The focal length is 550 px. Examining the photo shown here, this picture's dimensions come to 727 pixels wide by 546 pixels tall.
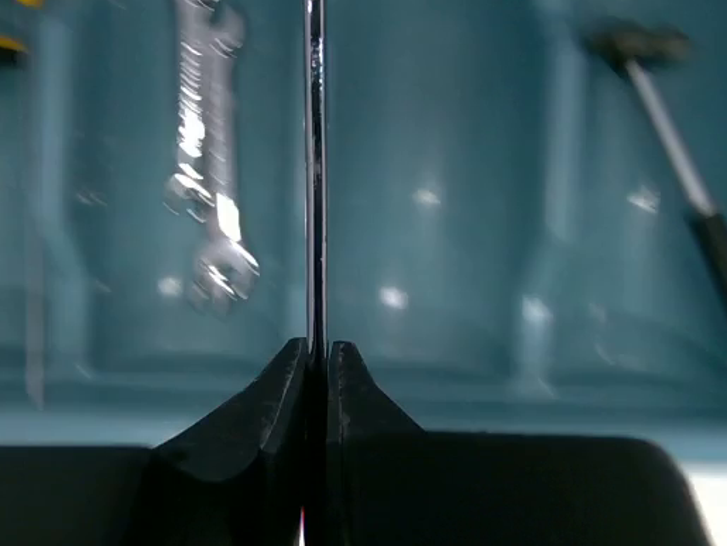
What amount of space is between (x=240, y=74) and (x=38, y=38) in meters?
0.101

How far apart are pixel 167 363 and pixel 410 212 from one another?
0.531ft

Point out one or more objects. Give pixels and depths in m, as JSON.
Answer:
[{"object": "hammer", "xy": [683, 168], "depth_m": 0.294}]

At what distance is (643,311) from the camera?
13.12 inches

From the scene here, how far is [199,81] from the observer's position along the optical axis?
307 mm

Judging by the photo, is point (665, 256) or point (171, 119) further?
point (665, 256)

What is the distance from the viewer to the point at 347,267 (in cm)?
32.0

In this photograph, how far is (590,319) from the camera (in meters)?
0.334

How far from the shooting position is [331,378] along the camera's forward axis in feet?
0.373

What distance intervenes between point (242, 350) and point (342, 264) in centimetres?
7.7

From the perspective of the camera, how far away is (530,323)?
29.1cm

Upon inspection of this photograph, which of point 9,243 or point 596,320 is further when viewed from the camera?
point 596,320

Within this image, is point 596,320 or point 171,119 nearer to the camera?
point 171,119

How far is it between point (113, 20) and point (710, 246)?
324 millimetres

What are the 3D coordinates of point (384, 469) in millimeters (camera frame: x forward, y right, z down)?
(34, 1, 12)

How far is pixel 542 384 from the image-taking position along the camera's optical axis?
28.9 centimetres

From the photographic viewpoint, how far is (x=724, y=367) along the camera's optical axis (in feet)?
0.959

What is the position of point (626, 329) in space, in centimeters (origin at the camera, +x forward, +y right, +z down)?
(33.4, 15.7, 3.4)
